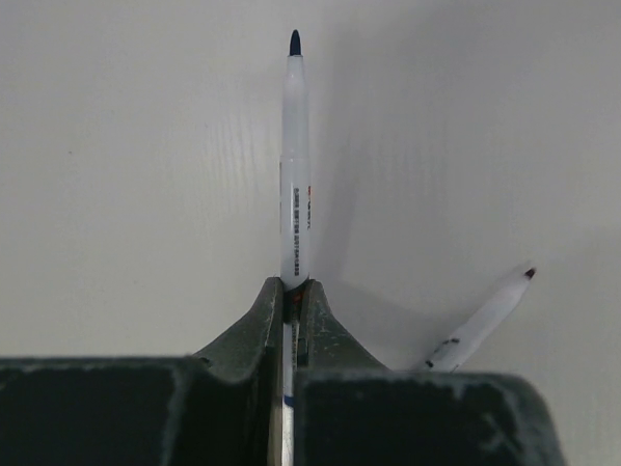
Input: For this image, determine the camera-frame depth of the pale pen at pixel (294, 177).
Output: Approximately 12.6 cm.
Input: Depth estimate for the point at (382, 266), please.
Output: Approximately 16.4 cm.
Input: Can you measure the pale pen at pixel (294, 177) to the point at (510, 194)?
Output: Approximately 8.6 cm.
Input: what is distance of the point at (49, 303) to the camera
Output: Approximately 19.8 cm.
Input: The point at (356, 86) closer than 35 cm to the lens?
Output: Yes.
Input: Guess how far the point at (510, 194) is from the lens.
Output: Approximately 15.4 cm.
